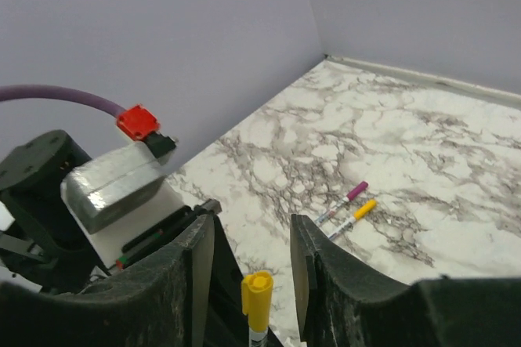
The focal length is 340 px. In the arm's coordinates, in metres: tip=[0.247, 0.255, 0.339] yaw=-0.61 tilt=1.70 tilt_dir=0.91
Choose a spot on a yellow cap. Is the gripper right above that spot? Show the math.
Yellow cap: pixel (258, 282)
Going straight down, the gripper lands: below the picture
Offset right in the picture ≈ -0.006 m
Offset up in the picture ≈ -0.016 m (as if seen from straight overhead; perspective puts the point's pixel above the landing spot)
Picture right, in the arm's axes = (cos(yaw), sin(yaw)) = (cos(-0.61), sin(-0.61)) = (0.820, -0.573)
Picture up, in the arm's axes = (-sin(yaw), cos(yaw)) = (0.573, 0.820)
Move = offset right × picture right + offset up × picture up = -0.006 × (0.820, -0.573) + (-0.016) × (0.573, 0.820) = (-0.014, -0.010) m
Goal = tip + move = (0.247, 0.255) + (-0.014, -0.010) = (0.233, 0.245) m
Distance to move = √((-0.014)² + (-0.010)²) = 0.017 m
Lined up (within 0.02 m)? 0.017 < 0.02, so yes
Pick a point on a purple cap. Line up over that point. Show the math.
Purple cap: pixel (359, 188)
Going straight down, the gripper lands: below the picture
Offset right in the picture ≈ 0.063 m
Offset up in the picture ≈ 0.297 m
Picture right, in the arm's axes = (cos(yaw), sin(yaw)) = (cos(-0.61), sin(-0.61)) = (0.820, -0.573)
Picture up, in the arm's axes = (-sin(yaw), cos(yaw)) = (0.573, 0.820)
Move = offset right × picture right + offset up × picture up = 0.063 × (0.820, -0.573) + 0.297 × (0.573, 0.820) = (0.222, 0.207) m
Goal = tip + move = (0.247, 0.255) + (0.222, 0.207) = (0.469, 0.462) m
Distance to move = √(0.222² + 0.207²) = 0.304 m
Already lined up (within 0.02 m)? 0.304 ≥ 0.02, so no
